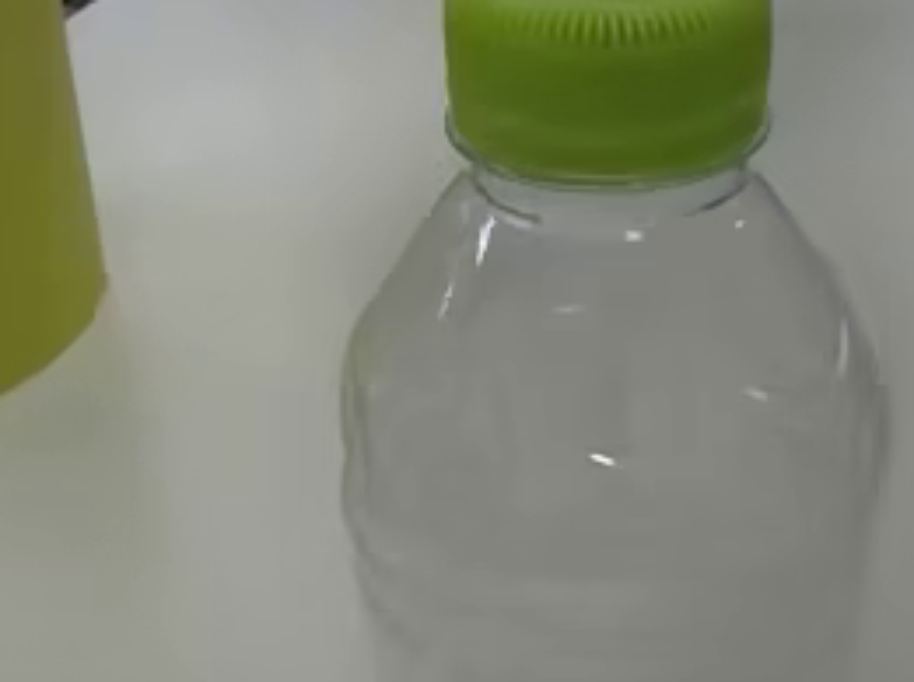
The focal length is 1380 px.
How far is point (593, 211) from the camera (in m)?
0.131
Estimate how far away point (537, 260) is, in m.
0.135
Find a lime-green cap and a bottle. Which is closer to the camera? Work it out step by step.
Lime-green cap: pixel (597, 50), depth ≈ 12.0 cm
Bottle: pixel (607, 484), depth ≈ 14.1 cm
Compare the depths: 12.0 < 14.1
Answer: lime-green cap
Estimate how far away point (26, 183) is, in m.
0.406
